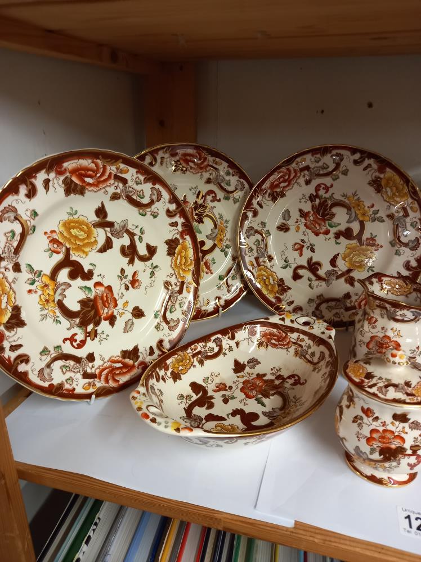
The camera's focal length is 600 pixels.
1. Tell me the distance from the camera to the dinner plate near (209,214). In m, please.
0.818 m
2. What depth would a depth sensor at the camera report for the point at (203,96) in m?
0.902 m
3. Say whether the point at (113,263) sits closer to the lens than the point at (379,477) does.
No
